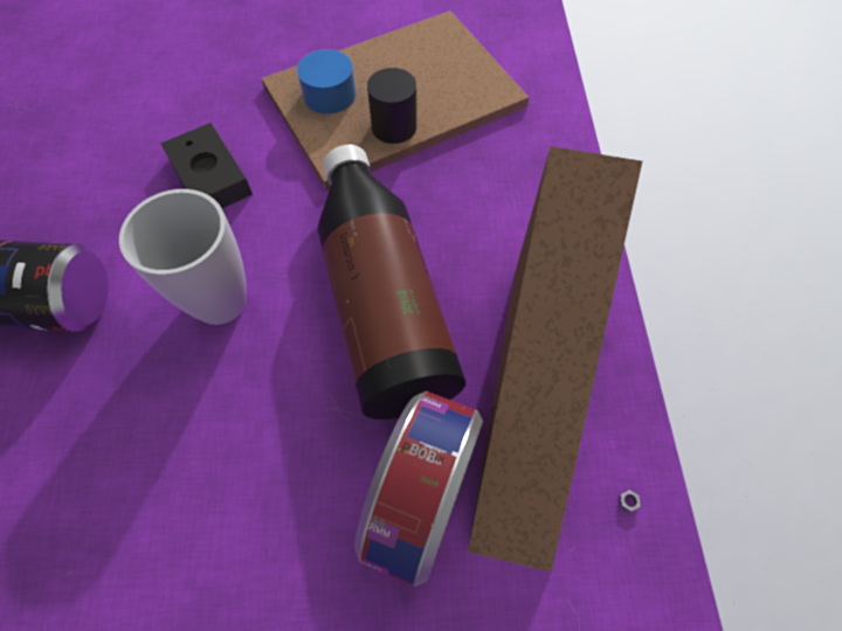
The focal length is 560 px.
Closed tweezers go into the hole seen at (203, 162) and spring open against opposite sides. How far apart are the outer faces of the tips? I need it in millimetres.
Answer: ~20 millimeters
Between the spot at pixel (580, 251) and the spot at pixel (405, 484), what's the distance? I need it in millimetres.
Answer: ~139 millimeters
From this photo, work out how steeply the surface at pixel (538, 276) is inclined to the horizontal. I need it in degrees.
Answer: ~33°
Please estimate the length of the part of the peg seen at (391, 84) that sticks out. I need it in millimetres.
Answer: ~39 millimeters
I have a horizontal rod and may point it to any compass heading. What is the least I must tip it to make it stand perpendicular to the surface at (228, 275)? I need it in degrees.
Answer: ~5°
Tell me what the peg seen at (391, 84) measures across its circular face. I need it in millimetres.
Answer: ~35 millimeters
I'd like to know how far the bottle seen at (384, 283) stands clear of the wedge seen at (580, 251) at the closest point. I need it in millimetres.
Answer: ~18 millimeters
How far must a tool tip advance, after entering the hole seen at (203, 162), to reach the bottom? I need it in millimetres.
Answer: ~6 millimeters
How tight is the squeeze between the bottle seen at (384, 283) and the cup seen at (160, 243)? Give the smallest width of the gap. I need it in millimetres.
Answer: ~48 millimeters
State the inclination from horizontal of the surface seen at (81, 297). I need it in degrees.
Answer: ~90°
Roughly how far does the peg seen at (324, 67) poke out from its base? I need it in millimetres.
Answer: ~25 millimeters
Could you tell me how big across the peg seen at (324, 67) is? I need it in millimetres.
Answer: ~42 millimeters
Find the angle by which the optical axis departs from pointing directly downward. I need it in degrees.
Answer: ~27°
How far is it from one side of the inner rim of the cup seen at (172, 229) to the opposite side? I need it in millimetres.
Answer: ~50 millimeters
